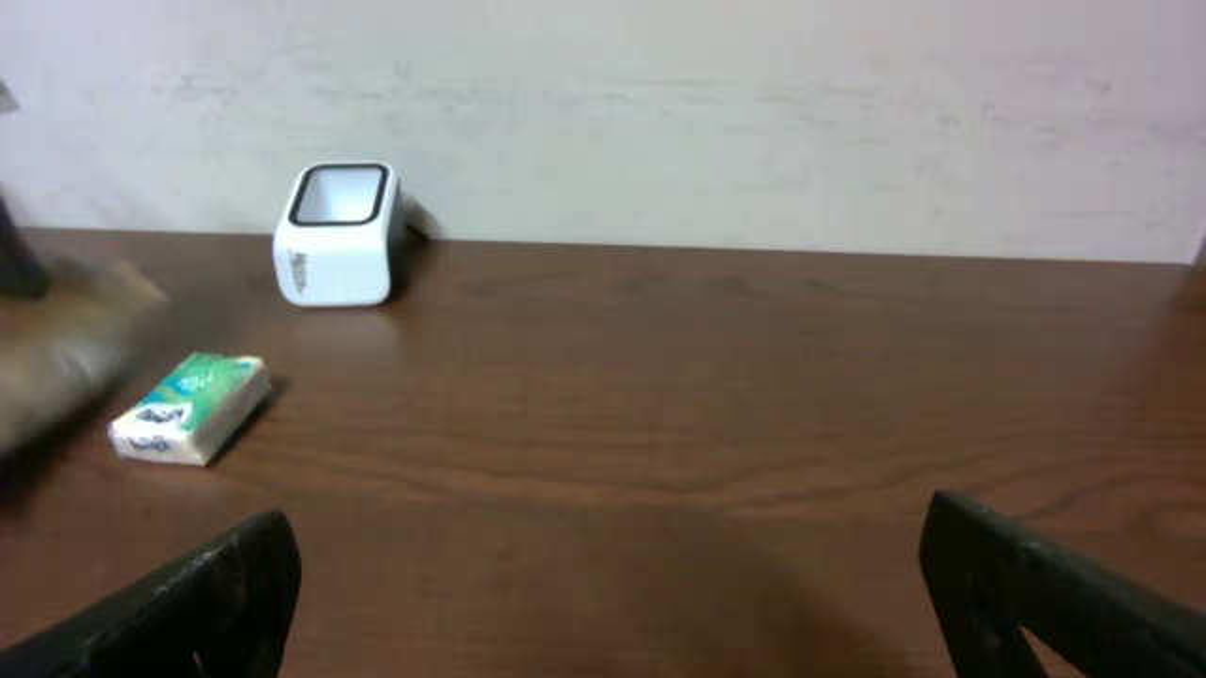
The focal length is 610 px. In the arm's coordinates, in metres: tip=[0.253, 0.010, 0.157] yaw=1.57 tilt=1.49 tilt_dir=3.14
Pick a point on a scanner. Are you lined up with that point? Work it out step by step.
Scanner: at (340, 230)
Where the gripper would land, going straight down: below the picture
Offset right in the picture: about -0.198 m
Offset up in the picture: about 0.383 m
Picture right, in the arm's axes = (cos(yaw), sin(yaw)) = (cos(1.57), sin(1.57)) = (0.001, 1.000)
Picture up, in the arm's axes = (-sin(yaw), cos(yaw)) = (-1.000, 0.001)
Move = offset right * picture right + offset up * picture up = -0.198 * (0.001, 1.000) + 0.383 * (-1.000, 0.001) = (-0.383, -0.198) m
Goal = tip + move = (0.253, 0.010) + (-0.383, -0.198) = (-0.130, -0.188) m
Distance to move = sqrt((-0.383)^2 + (-0.198)^2) = 0.431 m
Lined up (within 0.02 m)? 0.431 >= 0.02, so no
